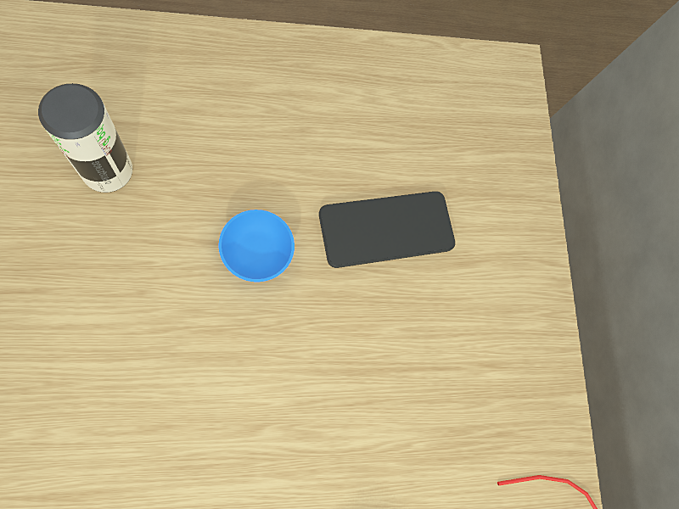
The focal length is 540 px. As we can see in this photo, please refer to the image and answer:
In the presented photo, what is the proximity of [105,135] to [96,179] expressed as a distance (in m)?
0.07

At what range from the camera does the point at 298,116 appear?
2.120 ft

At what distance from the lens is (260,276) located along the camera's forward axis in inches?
22.63

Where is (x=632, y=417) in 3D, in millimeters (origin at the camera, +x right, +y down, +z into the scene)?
(399, 222, 740)

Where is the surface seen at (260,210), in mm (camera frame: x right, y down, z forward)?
(-85, -47, 586)

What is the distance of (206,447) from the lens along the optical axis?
21.20 inches

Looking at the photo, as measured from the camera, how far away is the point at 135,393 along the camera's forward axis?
54.0 centimetres

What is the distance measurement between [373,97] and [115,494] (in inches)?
20.25

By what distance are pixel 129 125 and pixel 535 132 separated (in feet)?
1.62

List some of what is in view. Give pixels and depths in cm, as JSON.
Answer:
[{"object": "phone", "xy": [385, 229], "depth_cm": 62.0}, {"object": "can", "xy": [86, 136], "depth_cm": 46.5}, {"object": "bowl", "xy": [256, 245], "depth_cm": 59.4}]

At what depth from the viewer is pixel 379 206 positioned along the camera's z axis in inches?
24.63

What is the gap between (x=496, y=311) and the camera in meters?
0.63

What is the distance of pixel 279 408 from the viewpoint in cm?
55.9

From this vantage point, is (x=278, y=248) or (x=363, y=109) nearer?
(x=278, y=248)

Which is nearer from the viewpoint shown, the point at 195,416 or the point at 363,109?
the point at 195,416

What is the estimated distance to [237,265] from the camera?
1.902 feet

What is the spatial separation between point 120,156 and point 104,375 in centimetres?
21.8

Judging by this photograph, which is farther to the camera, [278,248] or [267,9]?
[267,9]
